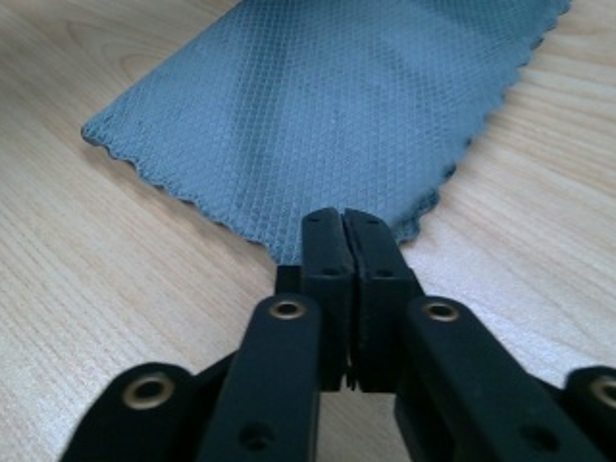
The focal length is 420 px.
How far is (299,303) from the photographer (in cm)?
7.4

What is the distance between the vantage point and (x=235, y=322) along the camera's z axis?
0.382 ft

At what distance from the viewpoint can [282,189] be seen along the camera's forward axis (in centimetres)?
12.5

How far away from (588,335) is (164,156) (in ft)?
0.437

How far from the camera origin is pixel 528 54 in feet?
0.534

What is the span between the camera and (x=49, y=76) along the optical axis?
0.585 ft

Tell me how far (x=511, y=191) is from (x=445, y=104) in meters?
0.041

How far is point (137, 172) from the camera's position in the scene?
0.139 metres

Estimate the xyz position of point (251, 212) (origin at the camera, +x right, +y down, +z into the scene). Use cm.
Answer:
(-1.6, -0.5, 11.8)

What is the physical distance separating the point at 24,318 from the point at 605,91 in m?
0.208

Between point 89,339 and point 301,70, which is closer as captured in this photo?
point 89,339

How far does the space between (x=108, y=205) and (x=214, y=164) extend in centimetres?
4.0

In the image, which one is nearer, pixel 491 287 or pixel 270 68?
pixel 491 287

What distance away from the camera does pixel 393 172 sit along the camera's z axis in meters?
0.127

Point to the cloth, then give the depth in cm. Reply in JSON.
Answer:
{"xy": [332, 106], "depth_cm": 15.3}

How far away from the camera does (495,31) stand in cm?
17.0

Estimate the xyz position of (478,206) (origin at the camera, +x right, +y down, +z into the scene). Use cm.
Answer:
(5.3, -0.7, 13.1)

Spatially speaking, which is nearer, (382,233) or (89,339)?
(382,233)
